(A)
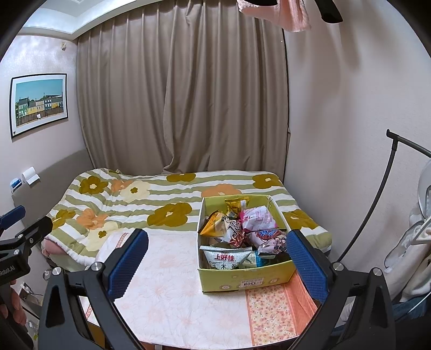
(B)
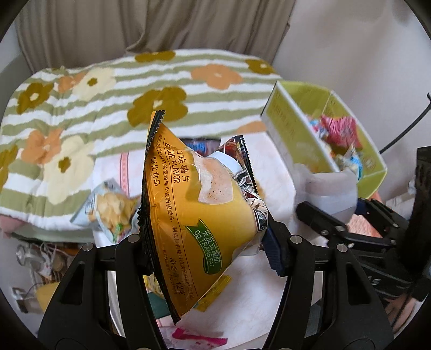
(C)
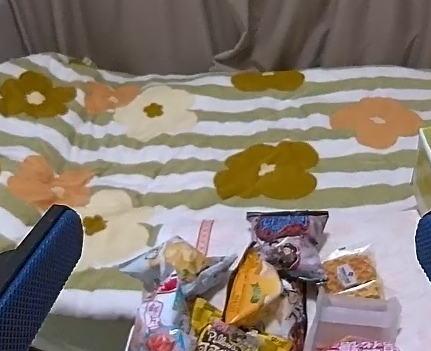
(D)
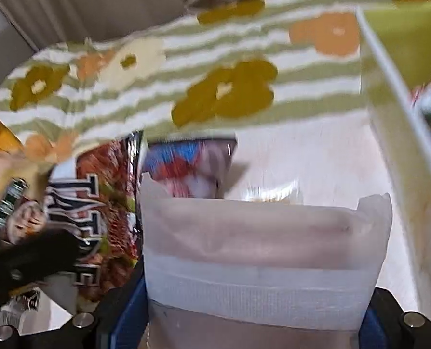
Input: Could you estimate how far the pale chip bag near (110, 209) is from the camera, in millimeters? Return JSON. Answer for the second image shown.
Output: {"result_mm": 182}
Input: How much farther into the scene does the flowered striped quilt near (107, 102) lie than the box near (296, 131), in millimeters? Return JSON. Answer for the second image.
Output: {"result_mm": 311}
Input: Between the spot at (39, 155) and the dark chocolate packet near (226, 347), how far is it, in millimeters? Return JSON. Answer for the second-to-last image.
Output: {"result_mm": 875}
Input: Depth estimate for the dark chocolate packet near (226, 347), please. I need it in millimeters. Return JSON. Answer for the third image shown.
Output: {"result_mm": 415}
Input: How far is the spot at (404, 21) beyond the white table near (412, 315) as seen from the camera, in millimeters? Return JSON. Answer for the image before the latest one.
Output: {"result_mm": 1000}
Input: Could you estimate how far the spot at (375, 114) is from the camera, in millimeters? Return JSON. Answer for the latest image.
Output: {"result_mm": 276}
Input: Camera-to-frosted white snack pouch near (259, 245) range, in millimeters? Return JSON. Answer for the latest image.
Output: {"result_mm": 84}
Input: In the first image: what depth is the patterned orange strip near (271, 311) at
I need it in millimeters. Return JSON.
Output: {"result_mm": 311}
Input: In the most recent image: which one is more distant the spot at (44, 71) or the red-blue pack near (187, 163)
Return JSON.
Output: {"result": "spot at (44, 71)"}
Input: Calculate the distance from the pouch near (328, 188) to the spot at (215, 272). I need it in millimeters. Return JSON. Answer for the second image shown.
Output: {"result_mm": 117}
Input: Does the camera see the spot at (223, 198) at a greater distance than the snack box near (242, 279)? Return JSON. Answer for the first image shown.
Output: {"result": true}
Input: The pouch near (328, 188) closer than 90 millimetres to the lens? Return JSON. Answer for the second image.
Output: {"result": false}
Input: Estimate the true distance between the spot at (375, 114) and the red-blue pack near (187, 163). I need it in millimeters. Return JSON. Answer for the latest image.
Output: {"result_mm": 204}
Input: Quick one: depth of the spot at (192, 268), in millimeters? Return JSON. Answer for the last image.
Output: {"result_mm": 91}
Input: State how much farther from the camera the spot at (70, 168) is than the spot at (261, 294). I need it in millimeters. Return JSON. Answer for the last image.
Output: {"result_mm": 66}
